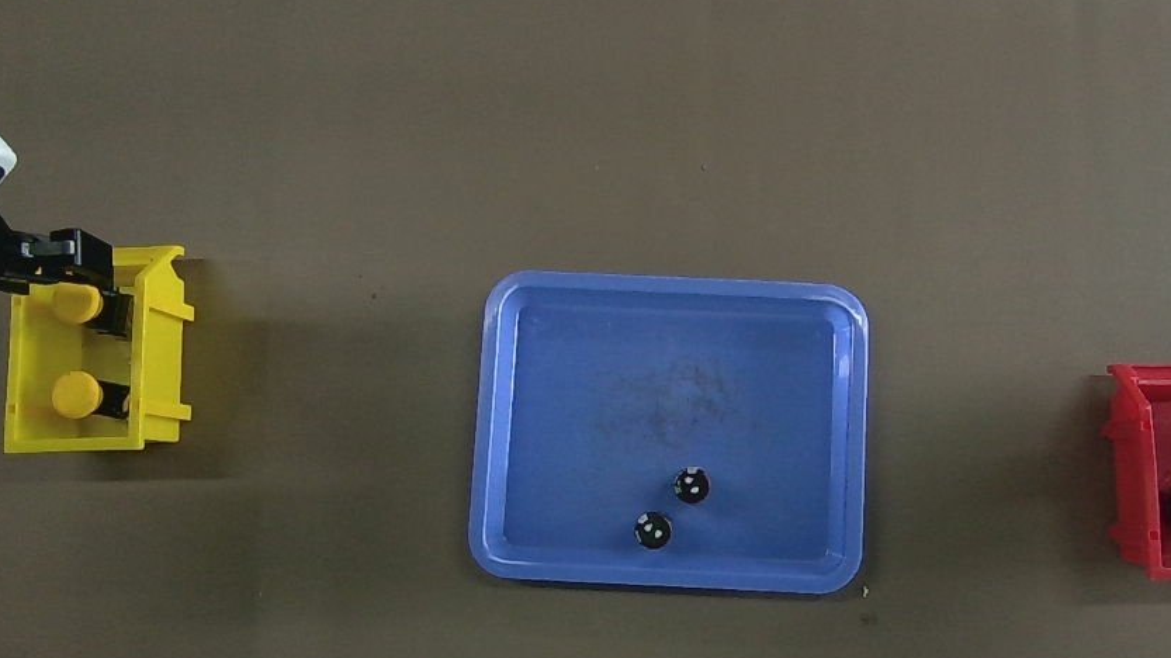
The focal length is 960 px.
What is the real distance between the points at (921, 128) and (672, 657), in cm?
52.5
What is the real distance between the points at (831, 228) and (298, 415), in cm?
50.3
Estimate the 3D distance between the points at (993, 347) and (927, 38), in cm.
29.3
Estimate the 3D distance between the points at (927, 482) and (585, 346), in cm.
32.4
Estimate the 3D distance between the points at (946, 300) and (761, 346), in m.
0.174
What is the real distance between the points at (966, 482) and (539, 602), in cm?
38.8
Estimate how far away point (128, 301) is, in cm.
81.6
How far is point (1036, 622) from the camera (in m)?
0.837
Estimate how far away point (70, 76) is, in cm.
88.9
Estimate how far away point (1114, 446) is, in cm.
83.0
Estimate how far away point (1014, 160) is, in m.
0.880
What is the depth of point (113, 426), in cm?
82.4
